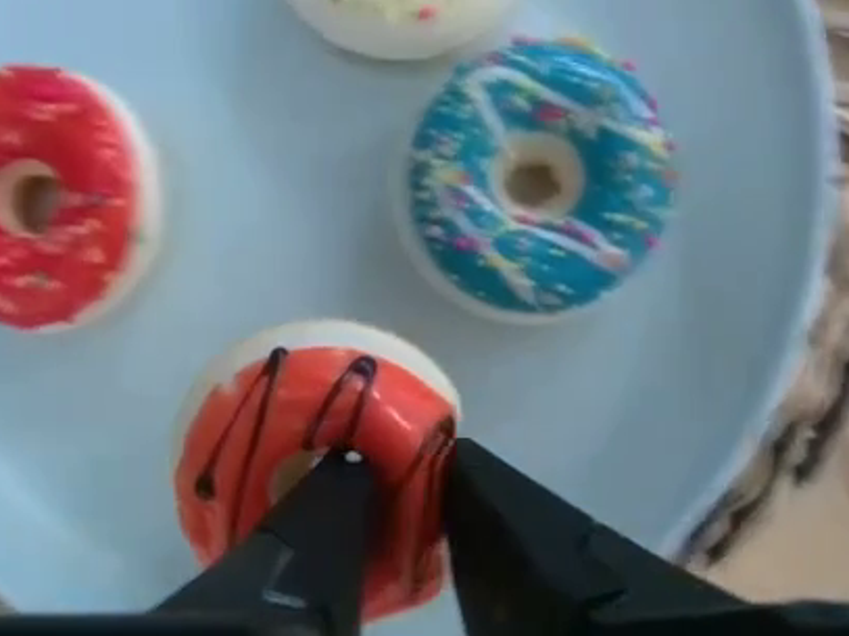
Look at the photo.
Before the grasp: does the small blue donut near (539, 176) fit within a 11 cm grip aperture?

yes

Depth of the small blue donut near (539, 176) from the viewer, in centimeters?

12

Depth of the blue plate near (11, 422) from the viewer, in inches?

6

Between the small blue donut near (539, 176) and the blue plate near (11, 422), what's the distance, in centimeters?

12

